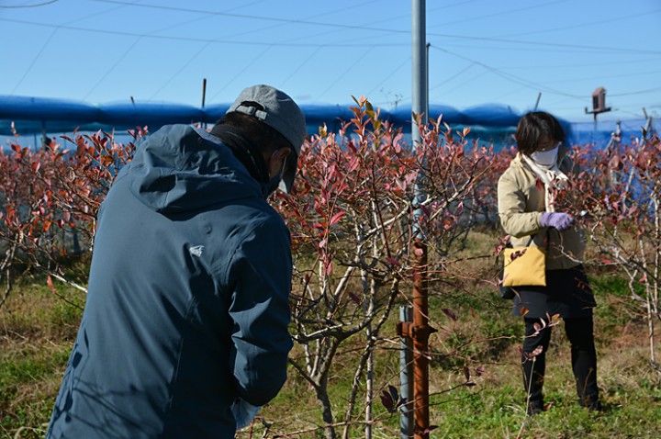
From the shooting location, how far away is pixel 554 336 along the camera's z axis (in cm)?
545

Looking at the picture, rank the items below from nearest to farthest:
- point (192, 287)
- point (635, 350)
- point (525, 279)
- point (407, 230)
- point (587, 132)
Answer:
point (192, 287)
point (407, 230)
point (525, 279)
point (635, 350)
point (587, 132)

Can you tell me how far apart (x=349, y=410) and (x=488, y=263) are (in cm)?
497

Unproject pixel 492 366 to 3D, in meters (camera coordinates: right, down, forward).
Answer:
(1.16, 1.05, 4.82)

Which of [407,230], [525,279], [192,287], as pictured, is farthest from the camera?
[525,279]

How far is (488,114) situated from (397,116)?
2.55 metres

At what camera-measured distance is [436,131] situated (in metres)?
2.55

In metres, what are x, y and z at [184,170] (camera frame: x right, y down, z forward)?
(-0.32, -0.11, 1.48)

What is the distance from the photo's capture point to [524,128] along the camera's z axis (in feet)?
11.7

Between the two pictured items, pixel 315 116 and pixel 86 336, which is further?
pixel 315 116

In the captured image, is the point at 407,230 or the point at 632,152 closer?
the point at 407,230

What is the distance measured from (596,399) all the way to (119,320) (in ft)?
10.1

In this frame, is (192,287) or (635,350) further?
(635,350)

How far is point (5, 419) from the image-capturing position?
384 centimetres

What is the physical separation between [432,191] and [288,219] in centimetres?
61

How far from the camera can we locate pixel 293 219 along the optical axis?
8.57 ft

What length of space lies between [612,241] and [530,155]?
0.94 meters

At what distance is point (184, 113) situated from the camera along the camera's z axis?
31.9 feet

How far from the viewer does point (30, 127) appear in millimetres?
8922

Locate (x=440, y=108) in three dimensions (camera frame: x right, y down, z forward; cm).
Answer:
(187, -189, 1154)

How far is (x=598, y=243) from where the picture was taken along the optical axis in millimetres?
3670

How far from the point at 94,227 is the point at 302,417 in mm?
1709

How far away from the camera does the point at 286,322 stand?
4.91ft
